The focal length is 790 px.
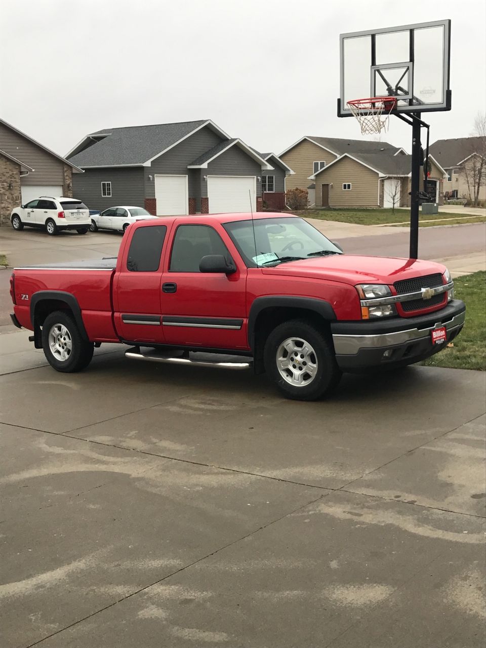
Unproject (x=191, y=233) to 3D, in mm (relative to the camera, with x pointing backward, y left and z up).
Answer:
(-8531, 559, 973)

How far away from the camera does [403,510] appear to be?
511 centimetres

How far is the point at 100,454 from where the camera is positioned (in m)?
6.42

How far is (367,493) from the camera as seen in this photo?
541 centimetres

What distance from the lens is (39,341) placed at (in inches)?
390

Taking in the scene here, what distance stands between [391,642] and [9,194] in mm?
41459

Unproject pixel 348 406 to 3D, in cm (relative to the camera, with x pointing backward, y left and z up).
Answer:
(-757, -101, -79)

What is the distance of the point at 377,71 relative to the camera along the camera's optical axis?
53.0 feet

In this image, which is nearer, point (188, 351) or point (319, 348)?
point (319, 348)

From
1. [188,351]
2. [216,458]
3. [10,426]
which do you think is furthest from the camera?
[188,351]

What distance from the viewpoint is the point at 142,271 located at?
28.8ft

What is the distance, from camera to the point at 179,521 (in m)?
5.00

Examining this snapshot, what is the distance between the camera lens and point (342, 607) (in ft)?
12.8

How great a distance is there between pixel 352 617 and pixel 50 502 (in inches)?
95.4

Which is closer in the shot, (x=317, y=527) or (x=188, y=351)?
(x=317, y=527)

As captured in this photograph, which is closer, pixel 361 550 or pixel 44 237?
pixel 361 550

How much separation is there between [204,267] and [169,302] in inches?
31.2

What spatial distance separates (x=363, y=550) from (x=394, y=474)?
1.30 m

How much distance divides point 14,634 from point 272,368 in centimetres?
441

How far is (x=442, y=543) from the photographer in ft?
15.1

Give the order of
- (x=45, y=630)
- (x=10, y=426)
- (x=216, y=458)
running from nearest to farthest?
(x=45, y=630) → (x=216, y=458) → (x=10, y=426)

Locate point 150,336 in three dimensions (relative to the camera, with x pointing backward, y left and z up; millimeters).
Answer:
(-8727, 1023, -142)

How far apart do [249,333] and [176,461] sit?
6.77 feet
